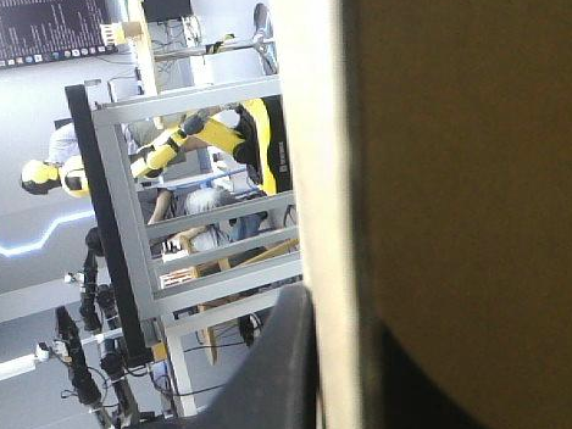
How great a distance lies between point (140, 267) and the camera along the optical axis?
82.18 inches

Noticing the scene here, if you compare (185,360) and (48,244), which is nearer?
(185,360)

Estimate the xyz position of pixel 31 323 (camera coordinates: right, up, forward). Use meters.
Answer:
(-2.310, -0.982, 5.770)

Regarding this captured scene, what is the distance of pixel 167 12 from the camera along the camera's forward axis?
5634 mm

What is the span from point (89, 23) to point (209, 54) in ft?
4.38

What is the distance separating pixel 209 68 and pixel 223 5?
609 millimetres

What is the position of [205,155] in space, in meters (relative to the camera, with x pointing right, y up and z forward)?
(-0.724, 0.536, 5.458)

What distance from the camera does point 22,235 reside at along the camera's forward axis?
19.338ft

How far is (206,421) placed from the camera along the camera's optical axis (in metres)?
0.08

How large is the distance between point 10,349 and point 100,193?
4.08 metres

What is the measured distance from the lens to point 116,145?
2001 mm

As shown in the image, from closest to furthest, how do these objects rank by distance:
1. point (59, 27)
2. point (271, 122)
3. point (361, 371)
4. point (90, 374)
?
point (361, 371)
point (90, 374)
point (271, 122)
point (59, 27)

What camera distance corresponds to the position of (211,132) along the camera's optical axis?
16.176 ft

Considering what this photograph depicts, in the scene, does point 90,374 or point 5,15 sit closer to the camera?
point 90,374

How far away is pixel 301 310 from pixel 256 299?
7.632 ft

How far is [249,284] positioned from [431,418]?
7.172 ft

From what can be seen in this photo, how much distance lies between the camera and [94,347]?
2578 millimetres

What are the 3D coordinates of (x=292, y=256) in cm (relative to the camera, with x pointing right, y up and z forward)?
(2.5, -16.4, 237.1)

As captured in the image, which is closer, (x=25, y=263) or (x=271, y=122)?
(x=271, y=122)

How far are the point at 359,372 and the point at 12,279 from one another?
21.120 feet

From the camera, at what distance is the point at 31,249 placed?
595.0 cm

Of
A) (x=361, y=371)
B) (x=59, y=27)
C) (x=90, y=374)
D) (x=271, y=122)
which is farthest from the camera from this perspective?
(x=59, y=27)

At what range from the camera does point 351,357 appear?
0.09 metres
